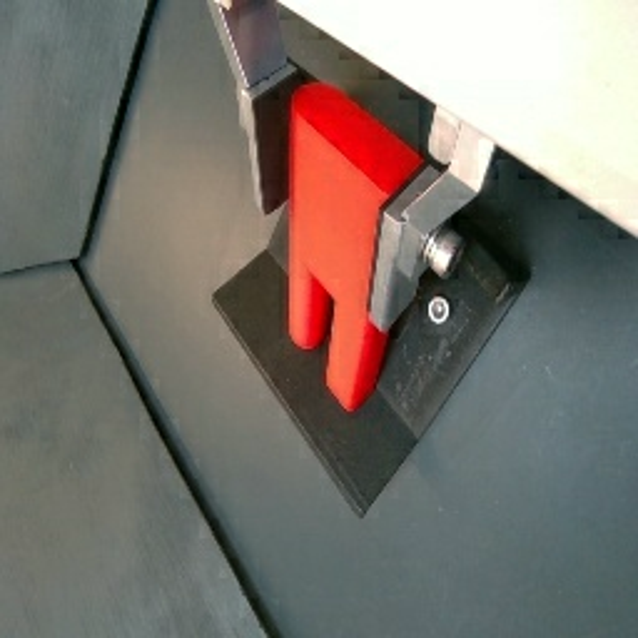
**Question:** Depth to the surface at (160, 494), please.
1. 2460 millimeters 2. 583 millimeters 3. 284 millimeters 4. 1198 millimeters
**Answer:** 3. 284 millimeters

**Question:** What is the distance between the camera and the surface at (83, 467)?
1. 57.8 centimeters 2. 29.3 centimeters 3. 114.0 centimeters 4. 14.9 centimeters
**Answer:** 2. 29.3 centimeters

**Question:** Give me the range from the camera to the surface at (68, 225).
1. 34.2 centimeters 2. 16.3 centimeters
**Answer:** 1. 34.2 centimeters

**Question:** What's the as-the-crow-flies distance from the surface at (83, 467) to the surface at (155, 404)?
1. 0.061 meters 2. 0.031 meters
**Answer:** 1. 0.061 meters

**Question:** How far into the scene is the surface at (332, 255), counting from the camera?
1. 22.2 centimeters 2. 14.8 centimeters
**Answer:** 2. 14.8 centimeters

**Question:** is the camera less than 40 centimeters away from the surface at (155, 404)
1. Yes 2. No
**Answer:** 1. Yes

